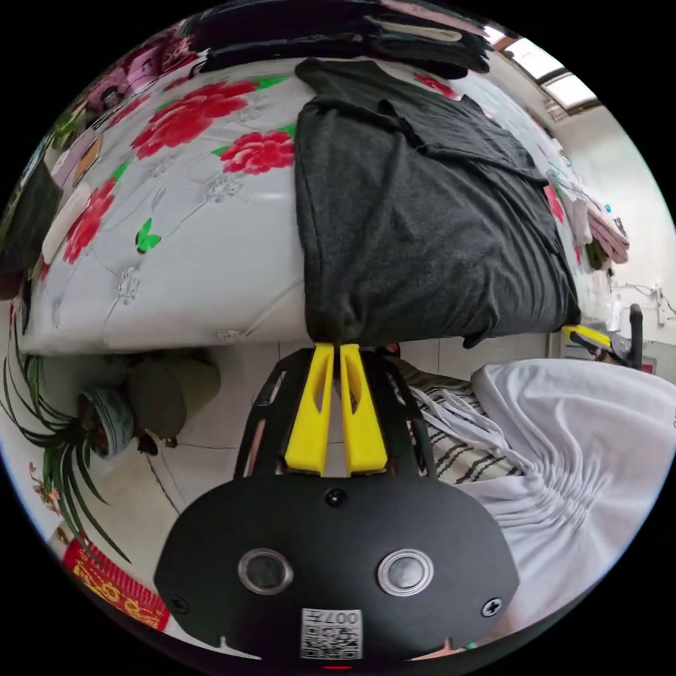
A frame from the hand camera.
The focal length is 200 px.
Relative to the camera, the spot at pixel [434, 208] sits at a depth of 16.6 cm.
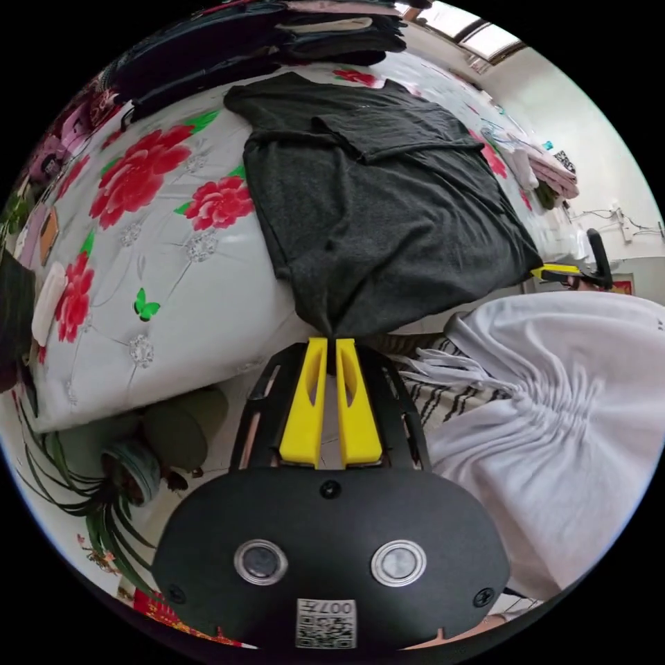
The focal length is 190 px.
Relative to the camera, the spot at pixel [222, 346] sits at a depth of 17.3 cm.
